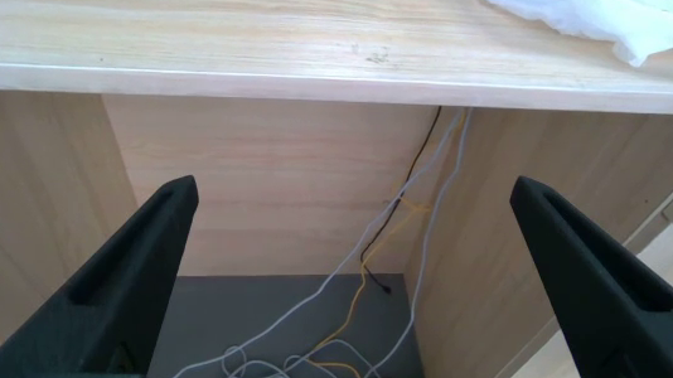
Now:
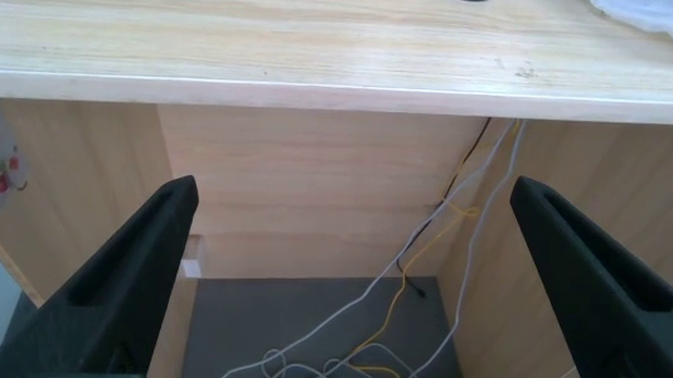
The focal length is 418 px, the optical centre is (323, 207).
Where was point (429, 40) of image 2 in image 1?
[293, 28]
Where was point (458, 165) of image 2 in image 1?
[410, 161]
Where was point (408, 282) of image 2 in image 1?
[372, 279]
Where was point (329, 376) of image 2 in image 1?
[289, 372]
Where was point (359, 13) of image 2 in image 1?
[233, 3]
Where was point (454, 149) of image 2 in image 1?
[405, 144]
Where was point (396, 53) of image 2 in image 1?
[254, 40]
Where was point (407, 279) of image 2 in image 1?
[371, 275]
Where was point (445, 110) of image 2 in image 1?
[295, 94]
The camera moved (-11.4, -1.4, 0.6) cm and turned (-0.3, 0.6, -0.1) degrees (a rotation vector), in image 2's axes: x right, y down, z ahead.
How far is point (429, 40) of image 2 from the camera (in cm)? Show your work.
In image 1: (293, 28)
Lens distortion: small
Without the rotation = (293, 28) rotated by (0.3, -0.6, 0.1) degrees = (289, 25)
Parallax in x = 289 − 429 = -140 px
Pixels from centre = 289 − 323 = -34 px
Depth = (focal length × move right − pixels from centre × move ahead) ÷ parallax = (418 × (-11.4) − (-34) × 0.6) ÷ (-140) = (-4765.2 − (-20.4)) ÷ (-140) = -4744.8 ÷ (-140) = 33.9 cm
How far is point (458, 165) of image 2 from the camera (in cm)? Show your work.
In image 1: (410, 161)
Lens distortion: small
Without the rotation = (410, 161) rotated by (0.3, -0.6, 0.1) degrees = (406, 159)
Parallax in x = 406 − 458 = -52 px
Pixels from centre = 406 − 323 = 83 px
Depth = (focal length × move right − pixels from centre × move ahead) ÷ parallax = (418 × (-11.4) − 83 × 0.6) ÷ (-52) = (-4765.2 − 49.8) ÷ (-52) = -4815 ÷ (-52) = 92.6 cm
